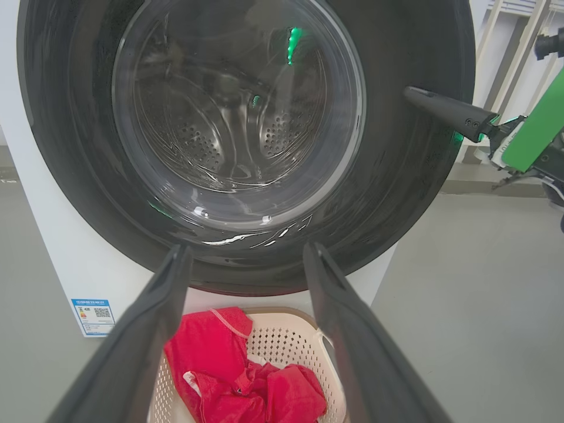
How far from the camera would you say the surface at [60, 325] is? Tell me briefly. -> The surface at [60, 325] is at a depth of 517mm.
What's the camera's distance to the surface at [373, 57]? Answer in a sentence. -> By my estimate, the surface at [373, 57] is 364mm from the camera.
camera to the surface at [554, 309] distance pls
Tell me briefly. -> The depth of the surface at [554, 309] is 901mm.
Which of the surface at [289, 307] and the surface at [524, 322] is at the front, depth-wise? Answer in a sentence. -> Checking the surface at [289, 307] against the surface at [524, 322], the one with less depth is the surface at [289, 307].
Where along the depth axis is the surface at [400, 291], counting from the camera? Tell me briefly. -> The camera is separated from the surface at [400, 291] by 834mm.
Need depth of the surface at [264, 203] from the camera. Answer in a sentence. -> The range from the camera to the surface at [264, 203] is 444mm.
